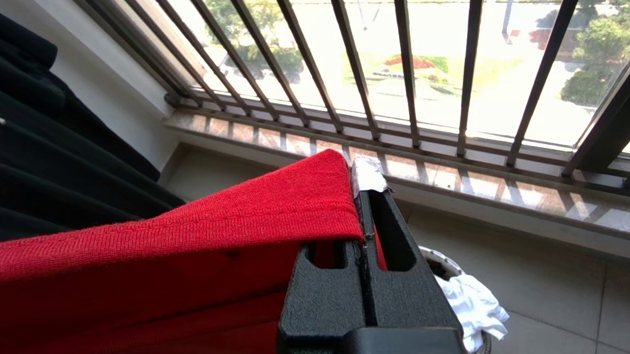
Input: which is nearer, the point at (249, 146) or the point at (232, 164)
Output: point at (249, 146)
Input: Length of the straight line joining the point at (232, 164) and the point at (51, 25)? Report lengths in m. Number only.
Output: 0.87
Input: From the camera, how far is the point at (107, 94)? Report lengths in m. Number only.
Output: 1.45
